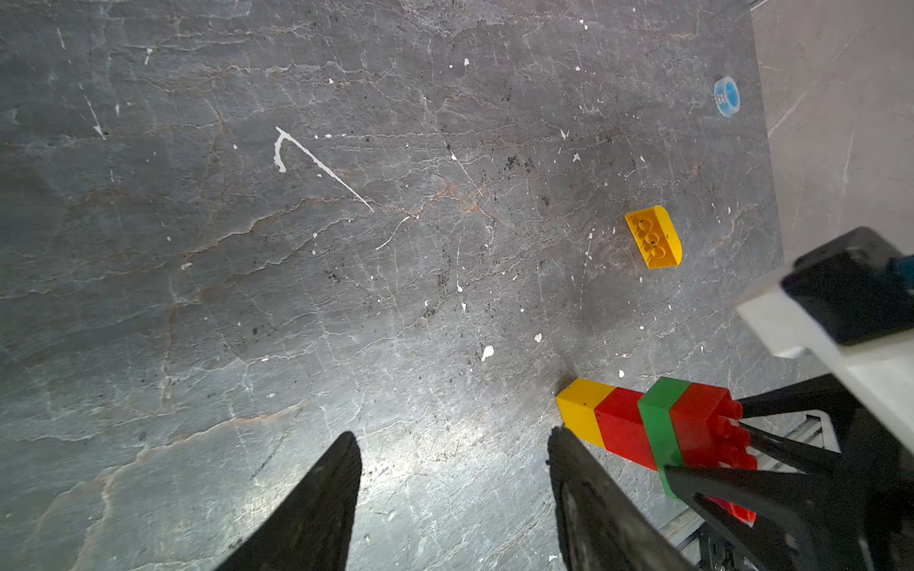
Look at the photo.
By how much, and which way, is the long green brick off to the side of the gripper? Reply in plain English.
121 millimeters right to line up with the long green brick.
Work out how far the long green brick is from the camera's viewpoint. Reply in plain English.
About 194 millimeters from the camera.
